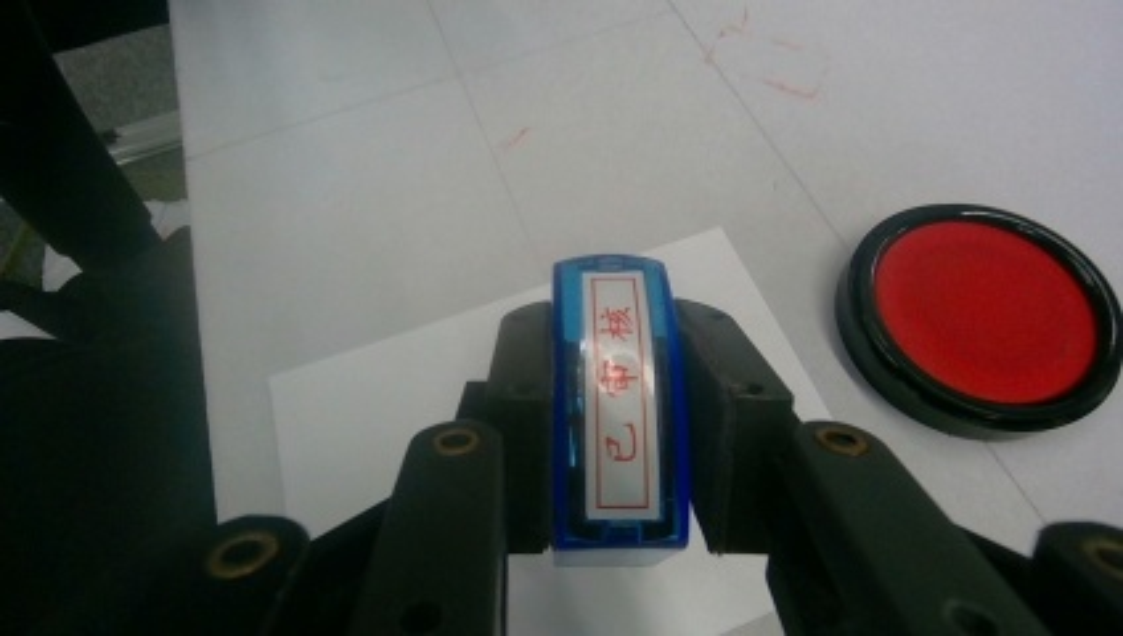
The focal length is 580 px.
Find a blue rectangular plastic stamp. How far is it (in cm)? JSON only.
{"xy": [621, 486], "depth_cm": 8.3}
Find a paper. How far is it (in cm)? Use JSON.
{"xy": [356, 401], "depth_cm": 16.7}
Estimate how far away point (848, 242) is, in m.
0.182
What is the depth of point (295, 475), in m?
0.159
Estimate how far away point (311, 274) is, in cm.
18.7
